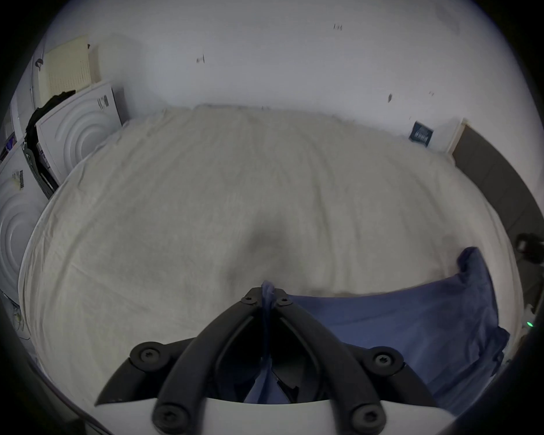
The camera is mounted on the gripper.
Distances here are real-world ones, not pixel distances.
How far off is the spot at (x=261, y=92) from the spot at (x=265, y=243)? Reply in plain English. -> approx 79.7 cm
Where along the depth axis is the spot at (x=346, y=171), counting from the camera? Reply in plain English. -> That's 30.6 cm.
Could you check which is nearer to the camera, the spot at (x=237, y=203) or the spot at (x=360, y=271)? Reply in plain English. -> Looks like the spot at (x=360, y=271).
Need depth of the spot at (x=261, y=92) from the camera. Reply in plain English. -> Maybe 65.8 cm.
